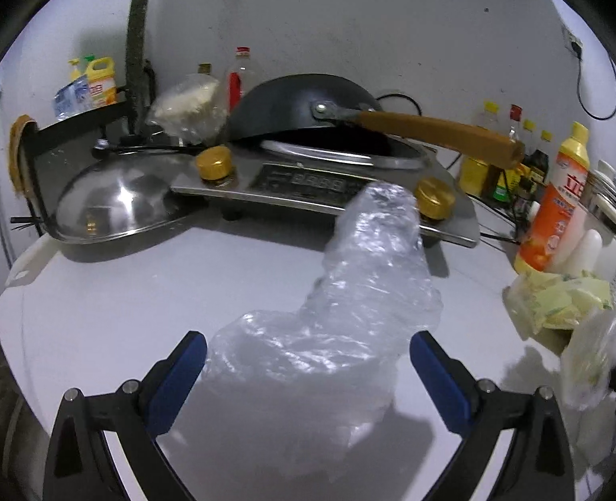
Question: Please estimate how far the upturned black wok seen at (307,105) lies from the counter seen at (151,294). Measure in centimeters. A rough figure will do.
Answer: 29 cm

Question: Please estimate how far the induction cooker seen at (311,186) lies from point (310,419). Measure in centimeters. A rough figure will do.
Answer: 19 cm

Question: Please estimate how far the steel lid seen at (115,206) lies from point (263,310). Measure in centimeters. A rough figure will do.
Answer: 26 cm

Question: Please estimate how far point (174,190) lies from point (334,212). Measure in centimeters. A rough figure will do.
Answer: 18 cm

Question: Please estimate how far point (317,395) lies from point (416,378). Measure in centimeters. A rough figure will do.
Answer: 7 cm

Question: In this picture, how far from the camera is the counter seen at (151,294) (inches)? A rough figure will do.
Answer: 8 in

